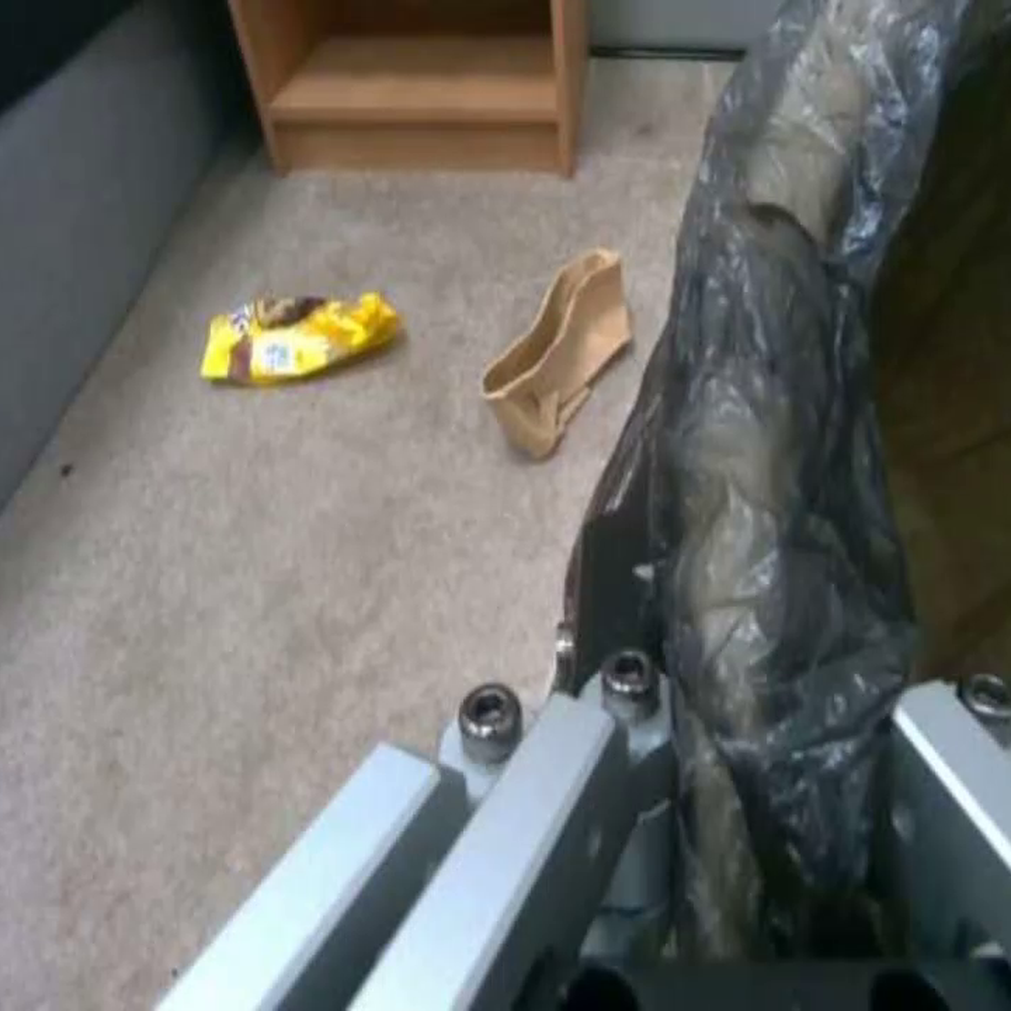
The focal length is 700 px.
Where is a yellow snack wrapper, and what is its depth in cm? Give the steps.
Location: (273, 341)
Opposite edges: (206, 344), (397, 335)
Apparent size = √((397 − 206)² + (344 − 335)²) = 191 px
Real size ≈ 18.3 cm
Depth = focal length × real size ÷ apparent size = 700 × 18.3 ÷ 191 = 67.1 cm
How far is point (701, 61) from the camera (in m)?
1.086
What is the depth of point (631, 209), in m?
0.839
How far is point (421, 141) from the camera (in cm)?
87.7
